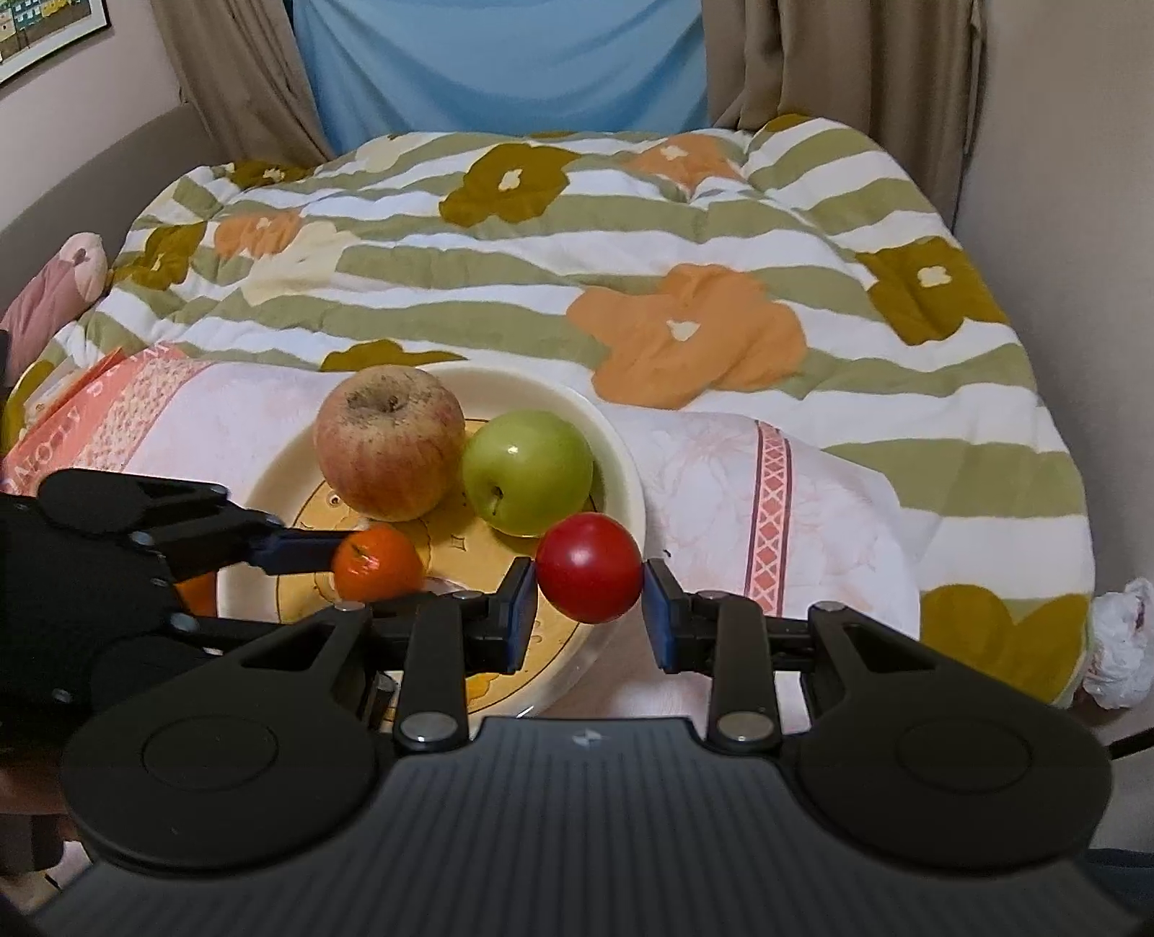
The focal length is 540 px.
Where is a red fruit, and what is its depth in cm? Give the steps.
Pixel: (590, 566)
Edges: (557, 523), (622, 614)
Size in pixels = sqrt((622 - 557)^2 + (614 - 523)^2) = 112 px
Real size ≈ 2.9 cm
Distance = focal length * real size / size in pixels = 540 * 2.9 / 112 = 14.0 cm
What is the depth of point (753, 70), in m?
0.835
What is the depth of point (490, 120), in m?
1.277
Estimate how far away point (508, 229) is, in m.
0.776
